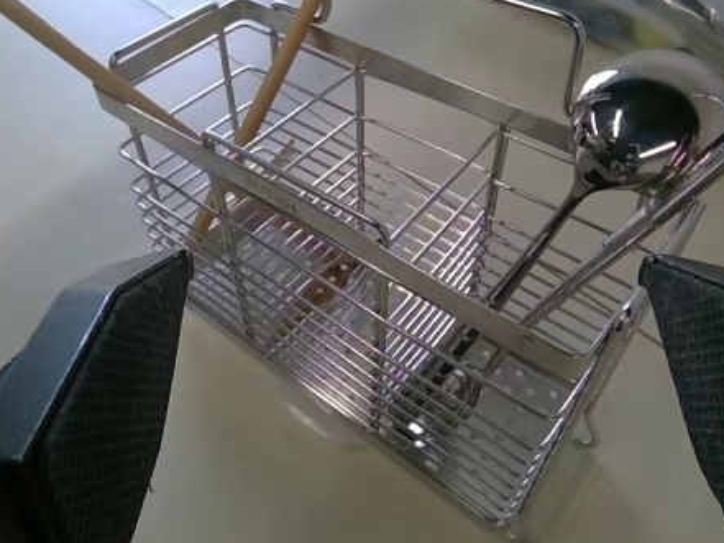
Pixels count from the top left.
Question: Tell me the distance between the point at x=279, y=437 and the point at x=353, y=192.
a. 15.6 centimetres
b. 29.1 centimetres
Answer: a

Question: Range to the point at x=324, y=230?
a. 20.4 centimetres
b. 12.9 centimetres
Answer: a

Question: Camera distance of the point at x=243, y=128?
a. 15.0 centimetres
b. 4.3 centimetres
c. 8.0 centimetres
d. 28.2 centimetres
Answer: d

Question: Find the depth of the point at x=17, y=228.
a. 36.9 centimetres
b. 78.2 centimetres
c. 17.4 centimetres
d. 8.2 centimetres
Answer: a

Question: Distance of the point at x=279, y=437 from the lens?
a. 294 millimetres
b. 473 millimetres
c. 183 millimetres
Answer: a

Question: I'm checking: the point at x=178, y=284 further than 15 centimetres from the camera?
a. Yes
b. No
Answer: b

